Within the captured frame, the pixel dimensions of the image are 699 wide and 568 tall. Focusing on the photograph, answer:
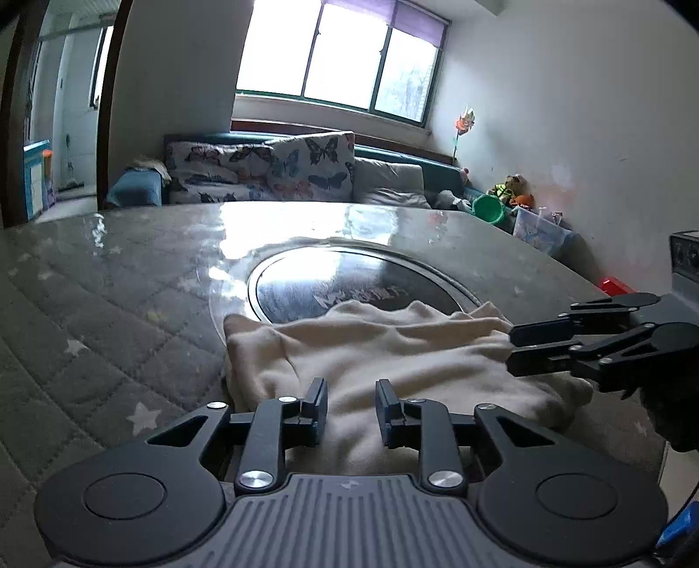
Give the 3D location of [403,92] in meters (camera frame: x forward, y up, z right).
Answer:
(2.632, 2.112, 0.529)

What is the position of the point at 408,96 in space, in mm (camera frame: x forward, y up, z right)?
(2673, 2089, 577)

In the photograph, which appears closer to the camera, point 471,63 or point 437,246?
point 437,246

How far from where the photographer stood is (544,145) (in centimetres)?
186.2

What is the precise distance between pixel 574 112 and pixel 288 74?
2259 millimetres

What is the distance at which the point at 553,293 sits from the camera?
478 mm

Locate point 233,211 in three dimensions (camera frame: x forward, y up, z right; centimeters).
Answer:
(49.2, 15.8, -19.1)

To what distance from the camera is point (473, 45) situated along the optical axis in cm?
208.3

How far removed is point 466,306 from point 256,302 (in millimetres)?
232

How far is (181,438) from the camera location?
0.272 feet

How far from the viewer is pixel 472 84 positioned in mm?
2270

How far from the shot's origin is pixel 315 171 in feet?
5.955

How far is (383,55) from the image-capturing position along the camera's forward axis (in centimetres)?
231.5

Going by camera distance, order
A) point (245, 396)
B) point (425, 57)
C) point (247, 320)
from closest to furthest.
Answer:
point (245, 396)
point (247, 320)
point (425, 57)

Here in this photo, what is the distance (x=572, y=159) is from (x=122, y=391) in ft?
8.303

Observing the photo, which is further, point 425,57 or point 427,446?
point 425,57

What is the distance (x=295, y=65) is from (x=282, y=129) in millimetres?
759

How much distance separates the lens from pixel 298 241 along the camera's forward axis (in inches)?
16.80

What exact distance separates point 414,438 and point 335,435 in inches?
2.01

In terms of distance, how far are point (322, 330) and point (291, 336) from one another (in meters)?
0.022

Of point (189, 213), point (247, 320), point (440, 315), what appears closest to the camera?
point (247, 320)

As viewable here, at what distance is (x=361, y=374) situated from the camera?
0.198 meters

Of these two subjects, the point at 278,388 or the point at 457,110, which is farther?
the point at 457,110
